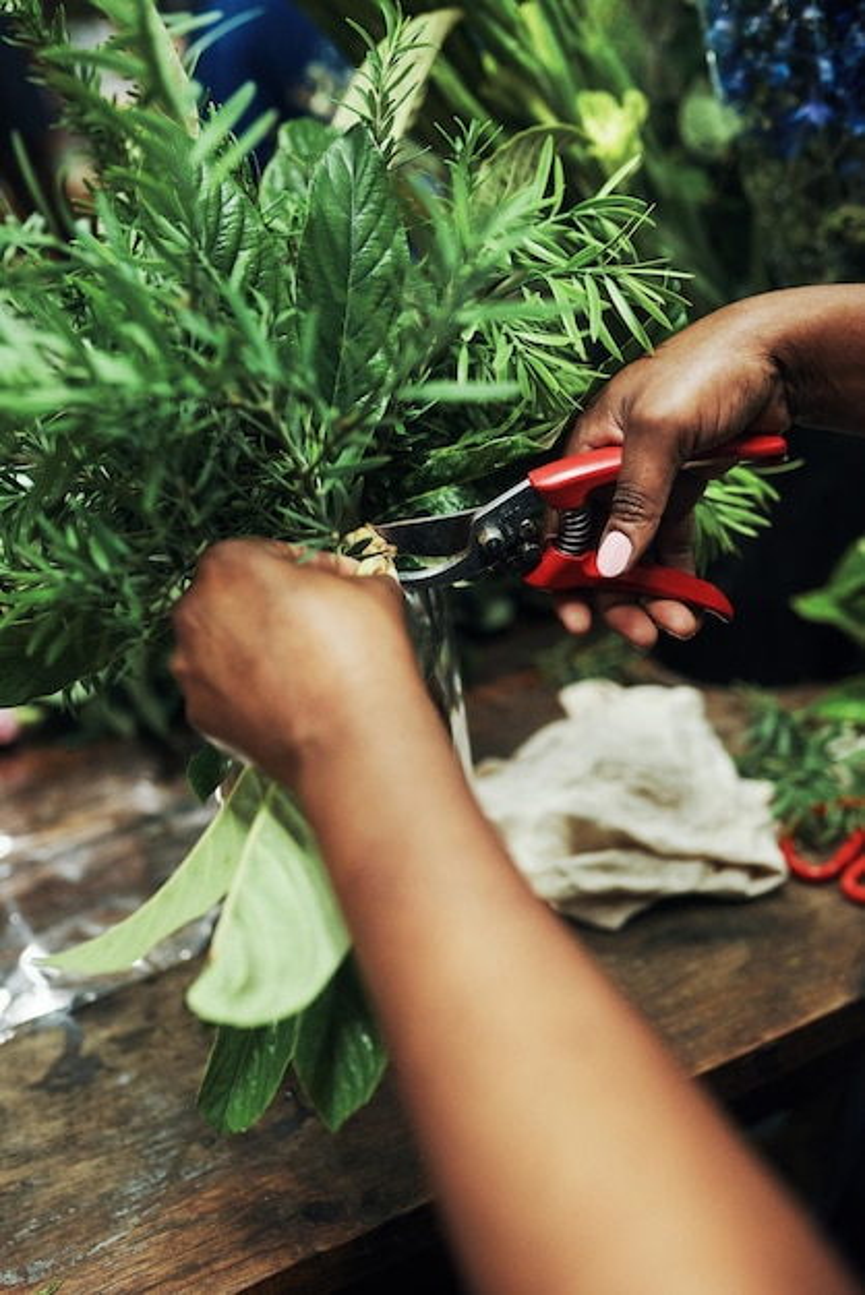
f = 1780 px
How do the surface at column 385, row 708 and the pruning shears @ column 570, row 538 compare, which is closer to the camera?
The surface at column 385, row 708

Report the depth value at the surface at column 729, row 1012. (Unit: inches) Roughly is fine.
41 in

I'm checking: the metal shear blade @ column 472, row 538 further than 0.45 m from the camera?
Yes

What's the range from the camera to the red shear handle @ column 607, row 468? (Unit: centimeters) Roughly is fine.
91 cm

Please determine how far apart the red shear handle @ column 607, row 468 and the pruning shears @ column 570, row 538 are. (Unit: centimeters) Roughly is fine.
4 cm

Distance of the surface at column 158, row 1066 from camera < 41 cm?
No

